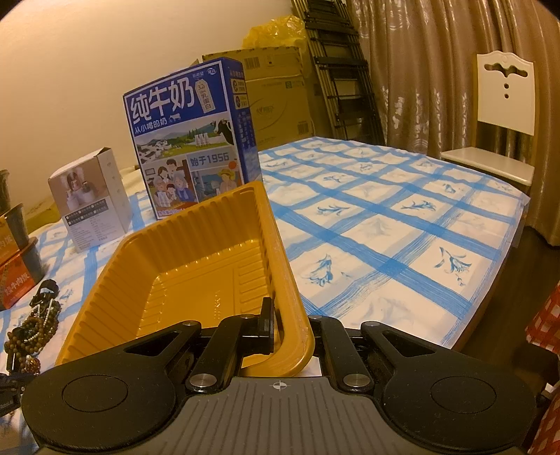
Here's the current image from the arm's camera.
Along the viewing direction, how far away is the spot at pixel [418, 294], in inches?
9.2 in.
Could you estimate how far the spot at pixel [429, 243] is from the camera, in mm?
299 mm.
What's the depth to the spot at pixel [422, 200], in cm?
40.6 cm.
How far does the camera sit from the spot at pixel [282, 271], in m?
0.139 m.
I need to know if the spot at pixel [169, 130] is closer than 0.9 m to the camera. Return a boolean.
True
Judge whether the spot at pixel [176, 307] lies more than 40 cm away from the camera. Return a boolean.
False
